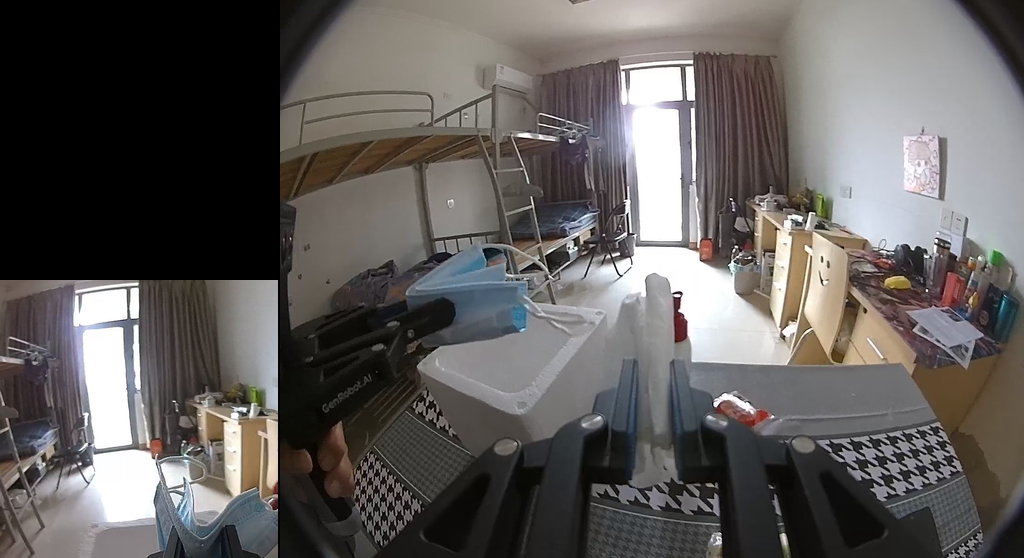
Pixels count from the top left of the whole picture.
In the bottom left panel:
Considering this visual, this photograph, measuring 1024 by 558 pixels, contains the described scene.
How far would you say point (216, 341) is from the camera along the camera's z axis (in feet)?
11.816

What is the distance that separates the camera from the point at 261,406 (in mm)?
2401

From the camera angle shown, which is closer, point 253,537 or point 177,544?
point 177,544

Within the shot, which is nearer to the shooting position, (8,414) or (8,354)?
(8,414)

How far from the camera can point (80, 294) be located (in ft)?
11.921

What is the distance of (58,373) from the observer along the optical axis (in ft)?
11.610

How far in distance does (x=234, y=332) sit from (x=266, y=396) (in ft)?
3.709

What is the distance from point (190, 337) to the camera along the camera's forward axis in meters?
3.602

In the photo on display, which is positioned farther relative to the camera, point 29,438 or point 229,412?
point 29,438

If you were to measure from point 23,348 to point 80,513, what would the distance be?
77.41 inches

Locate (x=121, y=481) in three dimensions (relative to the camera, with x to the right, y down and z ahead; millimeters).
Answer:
(-206, 688, 2734)

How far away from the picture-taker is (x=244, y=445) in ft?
5.590

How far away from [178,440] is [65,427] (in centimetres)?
166.9

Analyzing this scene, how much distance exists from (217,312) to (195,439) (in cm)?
202.3

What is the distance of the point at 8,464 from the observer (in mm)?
2207

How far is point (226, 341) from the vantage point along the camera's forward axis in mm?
3244

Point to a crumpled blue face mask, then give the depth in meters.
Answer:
[200,526], 0.101 meters

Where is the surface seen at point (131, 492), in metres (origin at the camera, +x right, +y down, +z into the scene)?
(-0.086, 0.724, 2.419)
